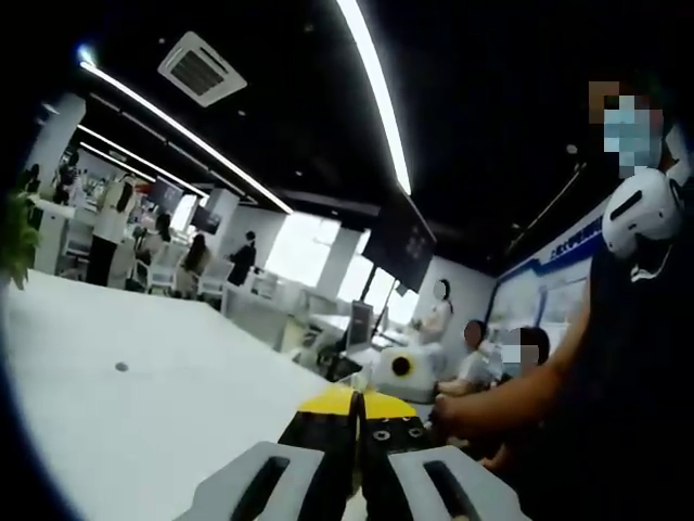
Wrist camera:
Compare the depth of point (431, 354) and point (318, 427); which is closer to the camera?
point (318, 427)
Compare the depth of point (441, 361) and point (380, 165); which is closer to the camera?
point (441, 361)
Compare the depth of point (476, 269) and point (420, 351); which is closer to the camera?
point (420, 351)
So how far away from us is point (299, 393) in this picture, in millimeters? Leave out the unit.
656
